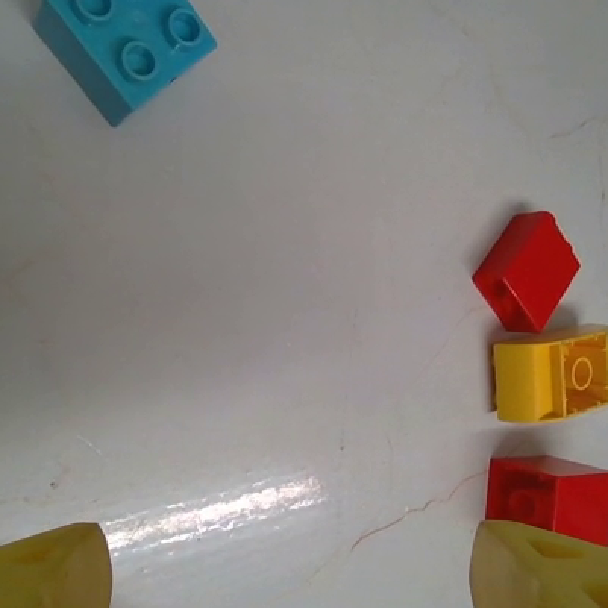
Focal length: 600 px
1. how much to nudge the hand left or right for the yellow lego at [554, 376]
Report lengths in millimeters. Roughly is fine. Number only. Count right as positive.
105
2. How much more must the gripper move forward for its fingers to be level with the yellow lego at [554, 376] in millimeters? Roughly is fine. Number only.
134
3. relative position of the blue brick at [122, 28] wrt fingertips in gripper coords
Report lengths in millimeters. Roughly is fine. Number only. Count right and down and forward as positive.
(-41, -76, 94)
4. Is the red lego at [526, 272] to the gripper's left or to its right?
right
5. What's the depth of the red lego at [526, 272] in this frame in millimeters? Roughly is fine. Number only.
230
